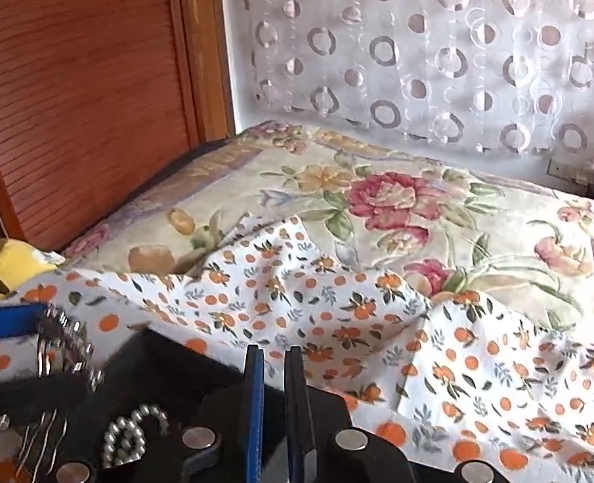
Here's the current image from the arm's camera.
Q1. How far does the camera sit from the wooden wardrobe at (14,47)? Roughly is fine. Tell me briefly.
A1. The wooden wardrobe at (14,47) sits 0.66 metres from the camera.

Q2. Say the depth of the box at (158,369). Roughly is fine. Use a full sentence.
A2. From the viewpoint of this photo, the box at (158,369) is 0.26 metres away.

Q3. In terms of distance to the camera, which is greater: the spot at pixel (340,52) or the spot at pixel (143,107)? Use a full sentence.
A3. Ranking the spot at pixel (340,52) and the spot at pixel (143,107) by depth, the farther comes out as the spot at pixel (340,52).

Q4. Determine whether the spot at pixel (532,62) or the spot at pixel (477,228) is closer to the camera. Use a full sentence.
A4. Out of the spot at pixel (532,62) and the spot at pixel (477,228), closest to the camera is the spot at pixel (477,228).

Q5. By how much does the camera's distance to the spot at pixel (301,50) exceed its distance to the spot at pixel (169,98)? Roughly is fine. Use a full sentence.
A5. The spot at pixel (301,50) sits deeper in the scene than the spot at pixel (169,98), by 0.78 metres.

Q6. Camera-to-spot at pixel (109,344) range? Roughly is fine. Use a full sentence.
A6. From the look of it, the spot at pixel (109,344) is 0.32 metres from the camera.

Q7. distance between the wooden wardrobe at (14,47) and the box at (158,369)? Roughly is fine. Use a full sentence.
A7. As the crow flies, the wooden wardrobe at (14,47) to the box at (158,369) is 0.85 metres.

